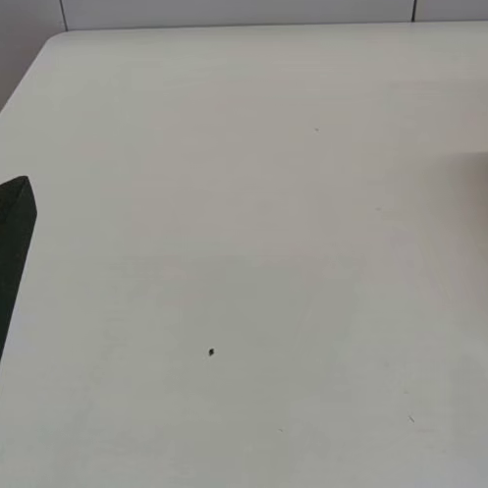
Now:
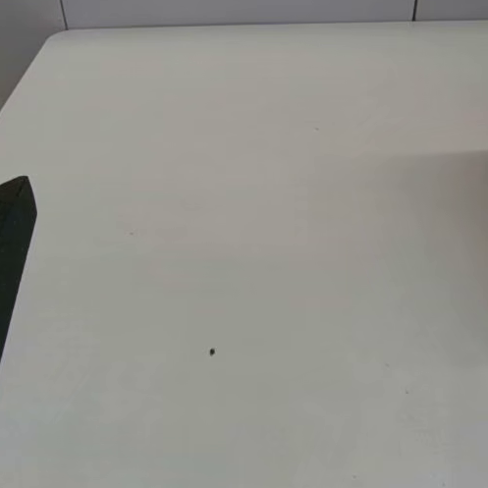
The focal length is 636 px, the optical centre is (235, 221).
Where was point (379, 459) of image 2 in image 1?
[377, 458]
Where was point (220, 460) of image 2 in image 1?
[219, 459]
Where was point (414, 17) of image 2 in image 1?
[414, 18]
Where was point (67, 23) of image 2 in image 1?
[67, 24]
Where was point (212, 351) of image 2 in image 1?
[211, 351]
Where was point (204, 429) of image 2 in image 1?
[203, 429]
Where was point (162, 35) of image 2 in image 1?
[162, 37]
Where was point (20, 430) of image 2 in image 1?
[20, 430]
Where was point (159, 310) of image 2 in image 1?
[159, 311]
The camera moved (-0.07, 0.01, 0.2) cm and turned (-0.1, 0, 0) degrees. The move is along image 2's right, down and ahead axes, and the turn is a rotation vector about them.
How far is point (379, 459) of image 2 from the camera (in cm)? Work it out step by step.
In image 1: (377, 458)
Lens distortion: small
Without the rotation = (377, 458) rotated by (0.1, 0, 0) degrees = (377, 457)
Parallax in x = 377 − 379 = -2 px, too small to triangulate
Depth ≈ 31.0 cm
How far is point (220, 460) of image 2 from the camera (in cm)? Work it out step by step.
In image 1: (219, 459)
Lens distortion: small
Without the rotation = (219, 459) rotated by (0.1, 0, 0) degrees = (219, 458)
Parallax in y = 458 − 460 = -2 px, too small to triangulate
Depth ≈ 31.2 cm
